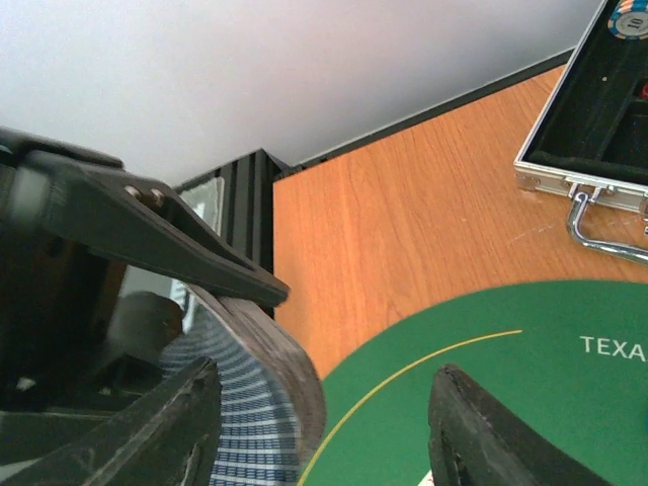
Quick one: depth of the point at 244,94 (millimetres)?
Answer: 464 millimetres.
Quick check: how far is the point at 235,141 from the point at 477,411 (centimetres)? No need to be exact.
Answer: 50 centimetres.
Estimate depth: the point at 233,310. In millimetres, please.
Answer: 125 millimetres.
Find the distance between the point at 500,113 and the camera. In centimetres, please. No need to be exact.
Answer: 39 centimetres.
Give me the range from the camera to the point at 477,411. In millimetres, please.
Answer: 70 millimetres.
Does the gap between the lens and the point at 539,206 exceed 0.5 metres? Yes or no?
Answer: No.
